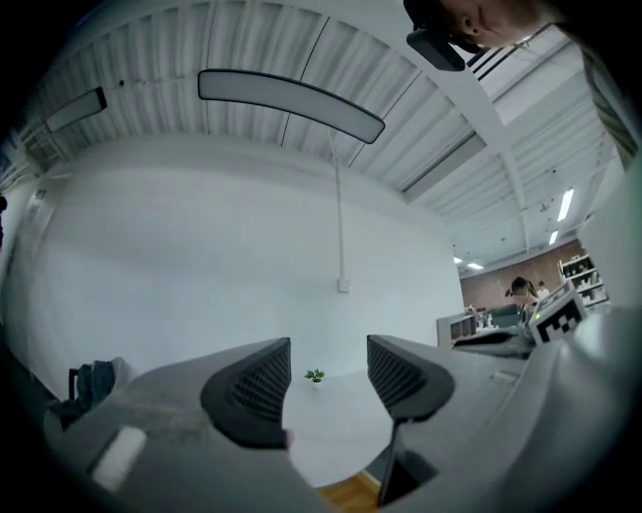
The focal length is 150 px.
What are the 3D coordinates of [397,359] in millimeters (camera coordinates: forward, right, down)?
(76, 44, 60)

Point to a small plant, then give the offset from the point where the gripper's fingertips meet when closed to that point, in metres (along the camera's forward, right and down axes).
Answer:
[315, 377], offset (0.526, -0.058, 0.532)

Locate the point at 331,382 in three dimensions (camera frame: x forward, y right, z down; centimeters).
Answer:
(69.8, 3.3, 68.0)

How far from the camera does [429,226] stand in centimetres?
175.8

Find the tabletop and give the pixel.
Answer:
(330,441)

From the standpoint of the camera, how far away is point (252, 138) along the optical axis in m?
1.068

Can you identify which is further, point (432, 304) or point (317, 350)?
point (432, 304)

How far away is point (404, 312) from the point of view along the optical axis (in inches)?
44.08

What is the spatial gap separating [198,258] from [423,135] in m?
1.950

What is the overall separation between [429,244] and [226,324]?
2.071m

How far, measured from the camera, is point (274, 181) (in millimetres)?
1016

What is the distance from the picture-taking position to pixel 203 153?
2.773 feet

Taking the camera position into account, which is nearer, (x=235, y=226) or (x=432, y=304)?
(x=235, y=226)

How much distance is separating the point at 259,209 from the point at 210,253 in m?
0.406

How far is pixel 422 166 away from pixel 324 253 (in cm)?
147.0

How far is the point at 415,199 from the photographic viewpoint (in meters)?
1.559

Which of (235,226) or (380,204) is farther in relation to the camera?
(380,204)

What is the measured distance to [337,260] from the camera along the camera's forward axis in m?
1.019

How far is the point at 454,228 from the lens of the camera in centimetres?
241.6
